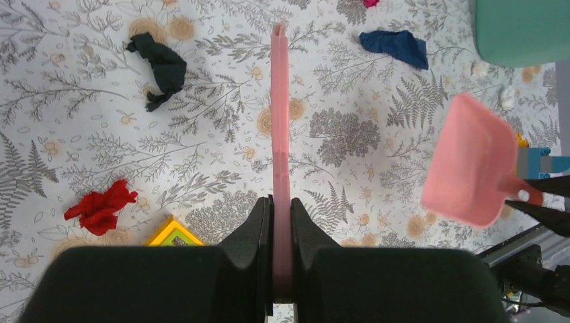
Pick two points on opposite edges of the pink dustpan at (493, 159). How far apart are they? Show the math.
Real span ≈ 13.7 cm
Edge pixels: (471, 225), (506, 123)
Span in pixels = sqrt((506 - 471)^2 + (225 - 123)^2) = 108 px
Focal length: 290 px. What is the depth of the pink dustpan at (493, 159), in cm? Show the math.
Depth = focal length * real span / span in pixels = 290 * 13.7 / 108 = 36.8 cm
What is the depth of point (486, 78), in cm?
57.8
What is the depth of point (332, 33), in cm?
43.6
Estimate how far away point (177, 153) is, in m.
0.358
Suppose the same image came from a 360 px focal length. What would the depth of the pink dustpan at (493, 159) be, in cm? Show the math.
Depth = focal length * real span / span in pixels = 360 * 13.7 / 108 = 45.7 cm
